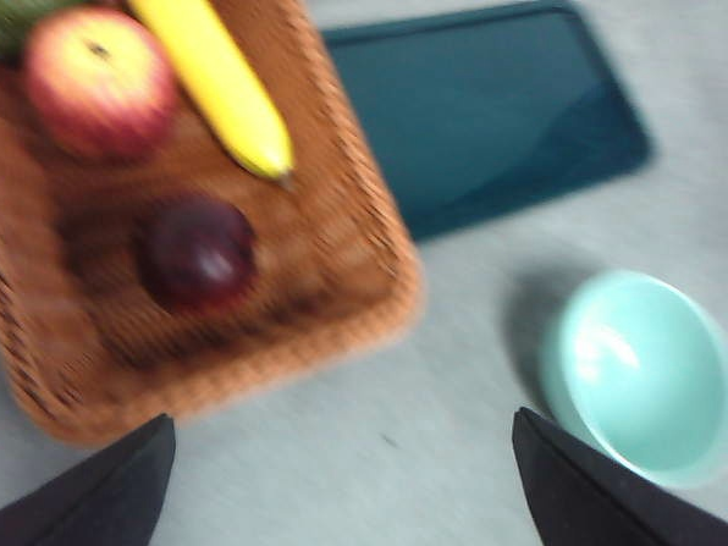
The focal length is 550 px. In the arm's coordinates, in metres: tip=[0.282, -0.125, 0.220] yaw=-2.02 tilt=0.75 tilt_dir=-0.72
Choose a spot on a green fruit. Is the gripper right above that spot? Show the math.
Green fruit: pixel (9, 18)
Where the gripper would land: (263, 472)
Gap right in the picture ≈ -0.142 m
Gap up in the picture ≈ 0.210 m
Picture right, in the arm's axes = (cos(yaw), sin(yaw)) = (cos(-2.02), sin(-2.02)) = (-0.434, -0.901)
Picture up, in the arm's axes = (-sin(yaw), cos(yaw)) = (0.901, -0.434)
Move = gap right × picture right + gap up × picture up = -0.142 × (-0.434, -0.901) + 0.210 × (0.901, -0.434) = (0.251, 0.037) m
Target = tip + move = (0.282, -0.125) + (0.251, 0.037) = (0.533, -0.088) m
Distance to move = √(0.251² + 0.037²) = 0.254 m
Lined up (within 0.02 m)? 0.254 ≥ 0.02, so no
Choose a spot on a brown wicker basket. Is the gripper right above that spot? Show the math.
Brown wicker basket: pixel (374, 293)
Where the gripper would land: (263, 472)
Gap right in the picture ≈ 0.050 m
Gap up in the picture ≈ 0.088 m
Picture right, in the arm's axes = (cos(yaw), sin(yaw)) = (cos(-2.02), sin(-2.02)) = (-0.434, -0.901)
Picture up, in the arm's axes = (-sin(yaw), cos(yaw)) = (0.901, -0.434)
Move = gap right × picture right + gap up × picture up = 0.050 × (-0.434, -0.901) + 0.088 × (0.901, -0.434) = (0.058, -0.083) m
Target = tip + move = (0.282, -0.125) + (0.058, -0.083) = (0.340, -0.208) m
Distance to move = √(0.058² + (-0.083)²) = 0.101 m
Lined up (within 0.02 m)? 0.101 ≥ 0.02, so no
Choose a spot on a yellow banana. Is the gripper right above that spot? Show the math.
Yellow banana: pixel (214, 80)
Where the gripper would land: (263, 472)
Gap right in the picture ≈ -0.042 m
Gap up in the picture ≈ 0.200 m
Picture right, in the arm's axes = (cos(yaw), sin(yaw)) = (cos(-2.02), sin(-2.02)) = (-0.434, -0.901)
Picture up, in the arm's axes = (-sin(yaw), cos(yaw)) = (0.901, -0.434)
Move = gap right × picture right + gap up × picture up = -0.042 × (-0.434, -0.901) + 0.200 × (0.901, -0.434) = (0.198, -0.049) m
Target = tip + move = (0.282, -0.125) + (0.198, -0.049) = (0.480, -0.174) m
Distance to move = √(0.198² + (-0.049)²) = 0.204 m
Lined up (within 0.02 m)? 0.204 ≥ 0.02, so no
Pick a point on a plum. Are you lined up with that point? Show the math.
Plum: pixel (199, 253)
Where the gripper would land: (263, 472)
Gap right in the picture ≈ -0.041 m
Gap up in the picture ≈ 0.092 m
Picture right, in the arm's axes = (cos(yaw), sin(yaw)) = (cos(-2.02), sin(-2.02)) = (-0.434, -0.901)
Picture up, in the arm's axes = (-sin(yaw), cos(yaw)) = (0.901, -0.434)
Move = gap right × picture right + gap up × picture up = -0.041 × (-0.434, -0.901) + 0.092 × (0.901, -0.434) = (0.101, -0.003) m
Target = tip + move = (0.282, -0.125) + (0.101, -0.003) = (0.383, -0.128) m
Distance to move = √(0.101² + (-0.003)²) = 0.101 m
Lined up (within 0.02 m)? 0.101 ≥ 0.02, so no
